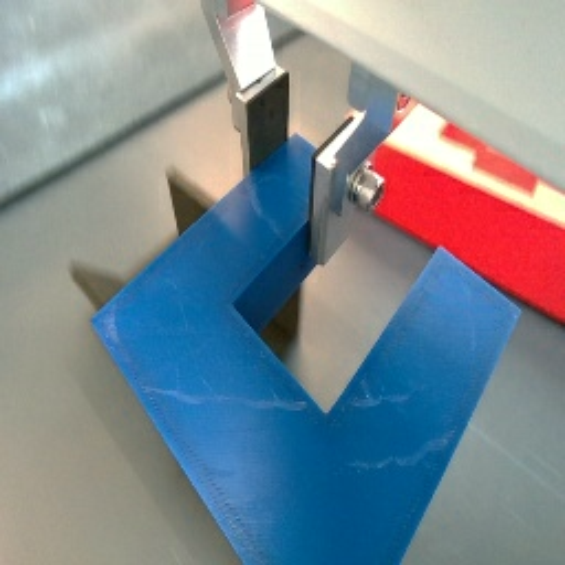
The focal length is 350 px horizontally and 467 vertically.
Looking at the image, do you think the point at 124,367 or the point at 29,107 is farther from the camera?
the point at 29,107

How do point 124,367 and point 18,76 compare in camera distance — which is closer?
point 124,367

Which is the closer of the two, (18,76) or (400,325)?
(400,325)

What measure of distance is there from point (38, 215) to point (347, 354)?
280mm

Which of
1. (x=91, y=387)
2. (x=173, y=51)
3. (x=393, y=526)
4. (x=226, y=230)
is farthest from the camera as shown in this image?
(x=173, y=51)

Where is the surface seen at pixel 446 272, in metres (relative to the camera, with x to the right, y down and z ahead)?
(0.065, -0.003, 0.130)

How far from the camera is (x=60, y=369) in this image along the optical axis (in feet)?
0.721

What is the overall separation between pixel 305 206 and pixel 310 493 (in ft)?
0.275

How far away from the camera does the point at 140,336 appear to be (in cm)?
11.9

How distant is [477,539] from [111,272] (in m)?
0.266

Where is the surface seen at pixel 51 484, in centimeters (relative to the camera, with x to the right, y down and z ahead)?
(-12.0, 8.1, 18.3)

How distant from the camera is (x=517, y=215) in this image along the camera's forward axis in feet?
0.728

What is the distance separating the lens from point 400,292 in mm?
252

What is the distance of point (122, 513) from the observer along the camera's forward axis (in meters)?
0.175

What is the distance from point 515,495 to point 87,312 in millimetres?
277

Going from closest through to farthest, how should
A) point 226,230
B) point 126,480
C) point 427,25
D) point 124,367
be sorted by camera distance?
point 427,25
point 124,367
point 226,230
point 126,480

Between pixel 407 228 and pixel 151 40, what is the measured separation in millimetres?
327

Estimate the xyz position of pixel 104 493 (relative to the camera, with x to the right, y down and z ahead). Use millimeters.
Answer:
(-91, 84, 180)

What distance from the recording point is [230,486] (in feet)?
0.319

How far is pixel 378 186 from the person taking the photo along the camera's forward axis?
0.122 m

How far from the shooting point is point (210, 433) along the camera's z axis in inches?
4.08

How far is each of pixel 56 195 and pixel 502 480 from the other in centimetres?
38.0

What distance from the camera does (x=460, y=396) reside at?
0.108m
